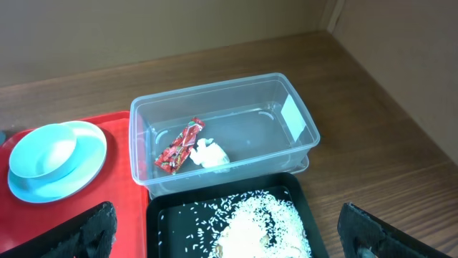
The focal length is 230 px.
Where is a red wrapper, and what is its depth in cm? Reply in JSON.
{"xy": [174, 156], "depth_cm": 46.2}
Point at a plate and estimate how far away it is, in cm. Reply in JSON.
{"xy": [36, 193], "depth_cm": 43.3}
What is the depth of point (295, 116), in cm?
45.7
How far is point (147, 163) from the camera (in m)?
0.425
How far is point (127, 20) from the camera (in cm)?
56.7
